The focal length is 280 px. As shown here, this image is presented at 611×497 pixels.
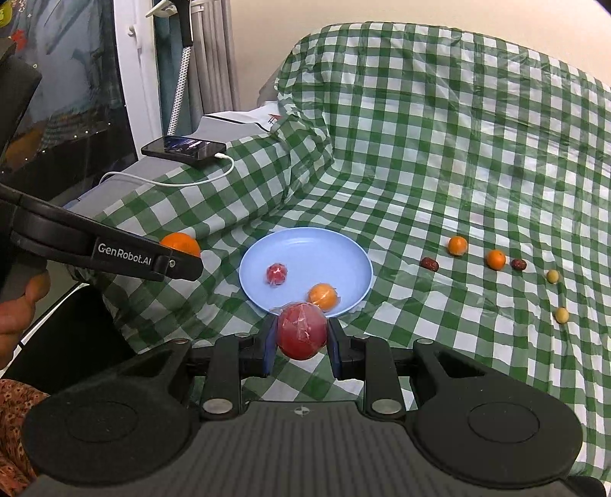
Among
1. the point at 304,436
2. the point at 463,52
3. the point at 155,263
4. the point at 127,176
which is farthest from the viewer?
the point at 463,52

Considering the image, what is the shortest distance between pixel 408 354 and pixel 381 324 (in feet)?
0.968

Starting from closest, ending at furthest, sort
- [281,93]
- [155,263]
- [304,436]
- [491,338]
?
1. [304,436]
2. [155,263]
3. [491,338]
4. [281,93]

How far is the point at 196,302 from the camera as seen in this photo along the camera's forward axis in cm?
35.0

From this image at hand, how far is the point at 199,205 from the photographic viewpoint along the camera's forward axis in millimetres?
418

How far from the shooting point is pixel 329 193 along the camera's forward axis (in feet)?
2.114

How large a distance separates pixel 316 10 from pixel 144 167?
0.782 m

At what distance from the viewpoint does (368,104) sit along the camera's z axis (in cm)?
63.6

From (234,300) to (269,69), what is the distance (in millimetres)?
928

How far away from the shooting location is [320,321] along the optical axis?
0.431ft

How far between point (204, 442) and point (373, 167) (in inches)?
27.35

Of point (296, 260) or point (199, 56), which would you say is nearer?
point (296, 260)

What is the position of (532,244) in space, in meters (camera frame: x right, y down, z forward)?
(0.487, -0.013, 0.472)

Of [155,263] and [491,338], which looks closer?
[155,263]

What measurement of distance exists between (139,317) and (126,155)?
1.518 meters

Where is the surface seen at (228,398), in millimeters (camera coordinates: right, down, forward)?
(-18, 35, 59)

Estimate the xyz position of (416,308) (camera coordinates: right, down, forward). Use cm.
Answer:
(16.2, 8.7, 38.7)

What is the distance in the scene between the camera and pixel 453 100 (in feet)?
1.776

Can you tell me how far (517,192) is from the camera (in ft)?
1.723

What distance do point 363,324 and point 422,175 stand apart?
1.375 feet

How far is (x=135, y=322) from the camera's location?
0.309 m

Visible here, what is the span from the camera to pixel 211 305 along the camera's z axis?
1.218ft

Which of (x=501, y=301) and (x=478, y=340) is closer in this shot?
(x=478, y=340)
